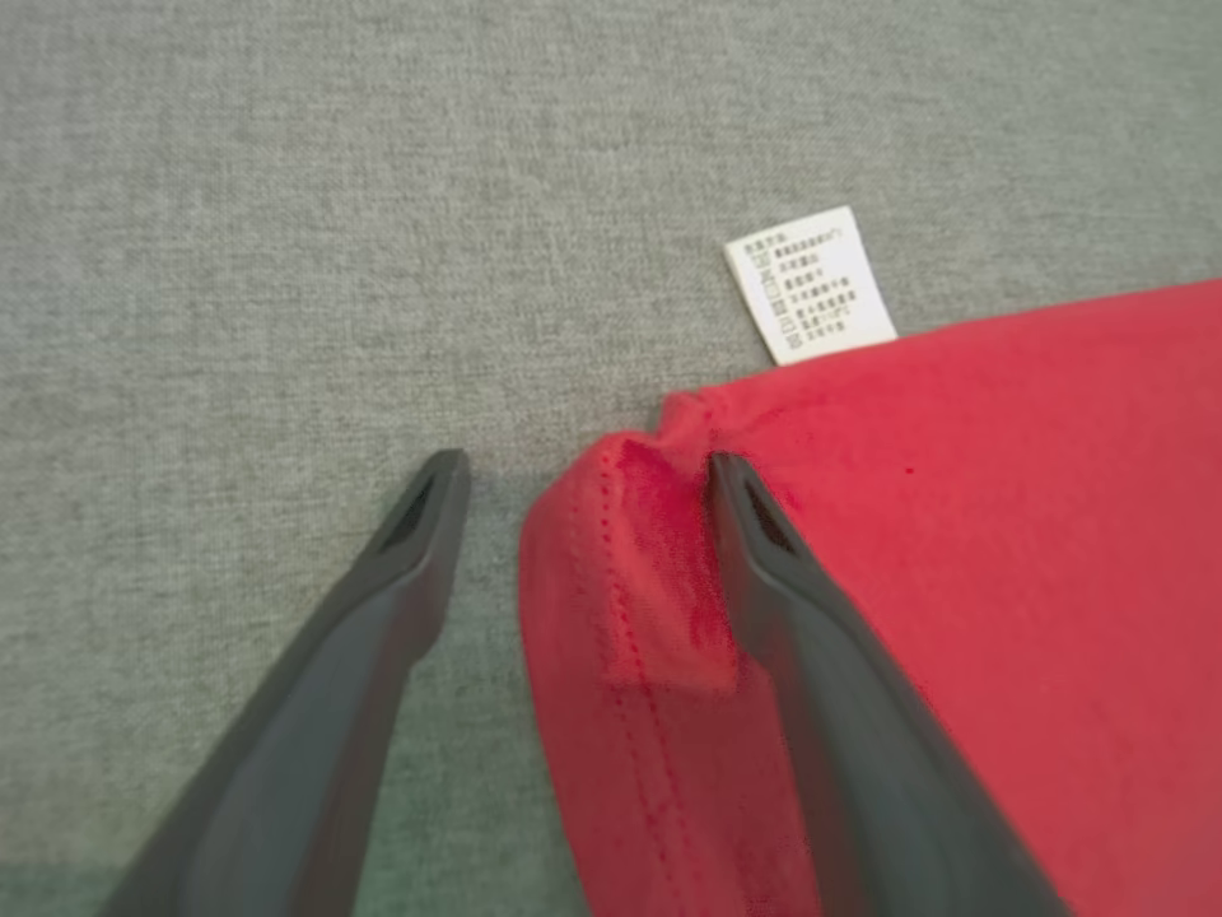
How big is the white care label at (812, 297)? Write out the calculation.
Physical size: about 2.5 cm
Edge pixels: (785, 223), (832, 351)
Apparent size = sqrt((832 - 785)^2 + (351 - 223)^2) = 136 px
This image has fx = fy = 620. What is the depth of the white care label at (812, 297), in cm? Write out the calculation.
Distance = focal length * physical size / apparent size = 620 * 2.5 / 136 = 11.4 cm
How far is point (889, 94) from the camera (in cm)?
12.8
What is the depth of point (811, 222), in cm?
11.6
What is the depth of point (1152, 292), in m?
0.128
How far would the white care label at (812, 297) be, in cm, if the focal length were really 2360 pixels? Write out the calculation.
Distance = focal length * physical size / apparent size = 2360 * 2.5 / 136 = 43.4 cm
